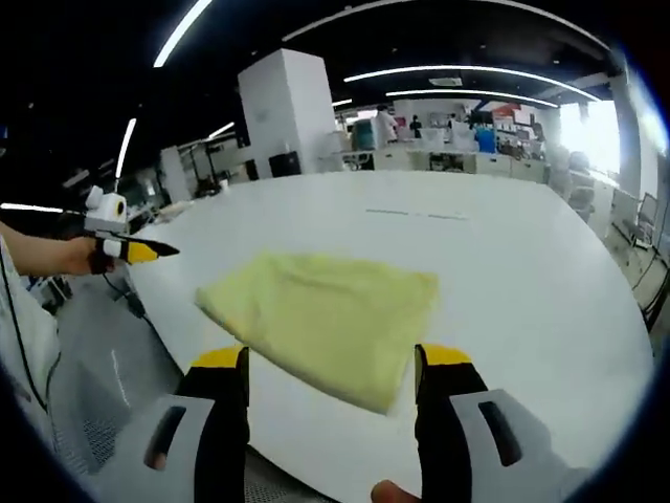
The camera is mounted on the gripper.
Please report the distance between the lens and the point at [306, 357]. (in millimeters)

231 millimeters.

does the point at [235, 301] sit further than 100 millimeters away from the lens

Yes.

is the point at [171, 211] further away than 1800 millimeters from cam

No.

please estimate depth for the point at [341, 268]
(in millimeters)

371 millimeters.

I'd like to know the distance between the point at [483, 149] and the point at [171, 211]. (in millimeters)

2883 millimeters.

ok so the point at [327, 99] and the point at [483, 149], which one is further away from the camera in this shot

The point at [327, 99].

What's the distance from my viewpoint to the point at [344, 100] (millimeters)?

6044 millimeters.

